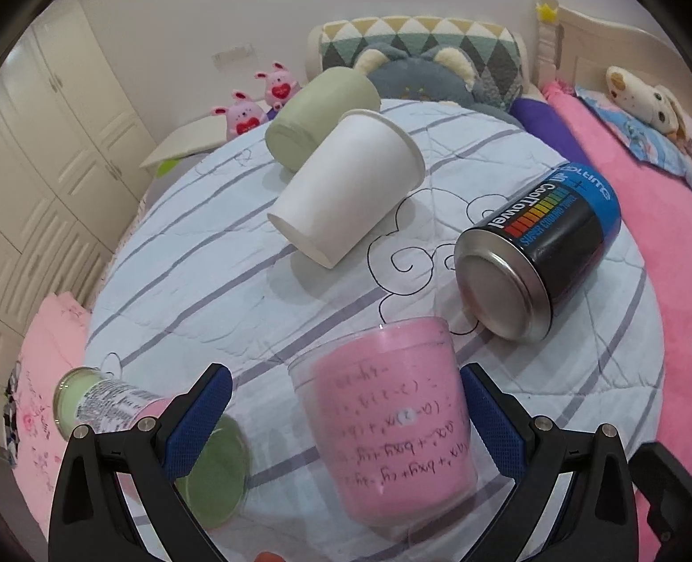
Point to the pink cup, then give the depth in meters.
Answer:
(388, 434), 0.074 meters

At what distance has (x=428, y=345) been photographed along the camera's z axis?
0.281 ft

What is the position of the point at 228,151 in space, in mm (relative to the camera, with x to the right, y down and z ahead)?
(-154, -170, 306)

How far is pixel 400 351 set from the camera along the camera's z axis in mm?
83

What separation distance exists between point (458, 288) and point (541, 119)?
2.276 feet

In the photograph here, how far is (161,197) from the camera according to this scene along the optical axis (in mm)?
290

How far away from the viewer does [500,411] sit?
0.233ft

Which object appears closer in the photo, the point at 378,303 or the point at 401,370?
the point at 401,370

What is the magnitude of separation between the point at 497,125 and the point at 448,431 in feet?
1.024

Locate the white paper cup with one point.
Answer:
(349, 190)

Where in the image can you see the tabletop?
(225, 279)

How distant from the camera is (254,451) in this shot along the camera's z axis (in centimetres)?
12.3

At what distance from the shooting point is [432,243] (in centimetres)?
17.1

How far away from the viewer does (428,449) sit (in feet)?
0.233

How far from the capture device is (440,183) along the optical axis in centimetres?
19.9

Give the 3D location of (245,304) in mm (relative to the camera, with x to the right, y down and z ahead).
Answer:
(-67, 15, 175)

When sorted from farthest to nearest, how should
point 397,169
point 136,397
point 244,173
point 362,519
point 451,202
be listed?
point 244,173 → point 451,202 → point 397,169 → point 136,397 → point 362,519

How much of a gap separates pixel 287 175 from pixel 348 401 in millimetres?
219

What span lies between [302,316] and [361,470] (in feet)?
0.337

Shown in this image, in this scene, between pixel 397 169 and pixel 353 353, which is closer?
pixel 353 353

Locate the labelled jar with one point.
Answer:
[112,403]
